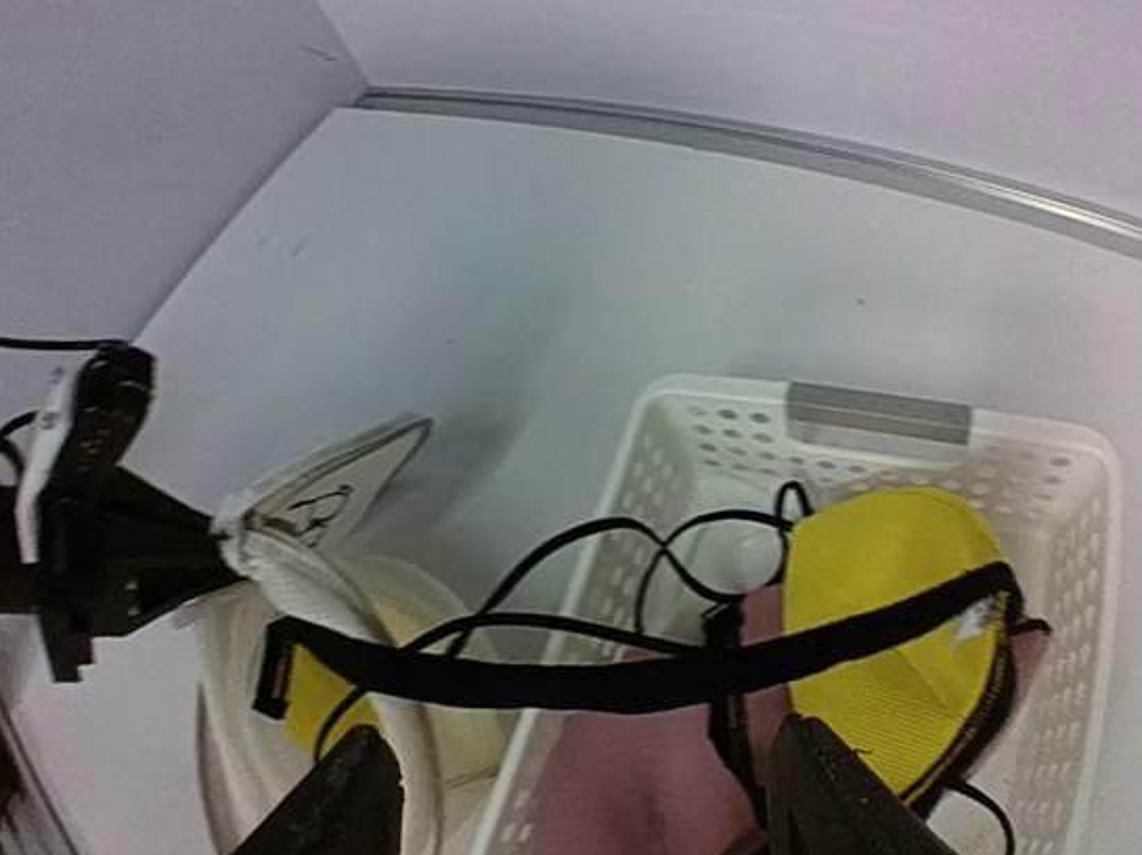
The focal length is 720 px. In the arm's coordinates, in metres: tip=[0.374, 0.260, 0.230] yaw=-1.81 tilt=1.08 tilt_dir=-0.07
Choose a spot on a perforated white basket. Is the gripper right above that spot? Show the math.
Perforated white basket: pixel (711, 443)
Going straight down, the gripper lands at: (743, 799)
Offset right in the picture ≈ 0.001 m
Offset up in the picture ≈ 0.162 m
Picture right, in the arm's axes = (cos(yaw), sin(yaw)) = (cos(-1.81), sin(-1.81)) = (-0.237, -0.972)
Picture up, in the arm's axes = (-sin(yaw), cos(yaw)) = (0.972, -0.237)
Move = offset right · picture right + offset up · picture up = 0.001 · (-0.237, -0.972) + 0.162 · (0.972, -0.237) = (0.157, -0.039) m
Goal = tip + move = (0.374, 0.260) + (0.157, -0.039) = (0.531, 0.221) m
Distance to move = √(0.157² + (-0.039)²) = 0.162 m
Lined up (within 0.02 m)? 0.162 ≥ 0.02, so no
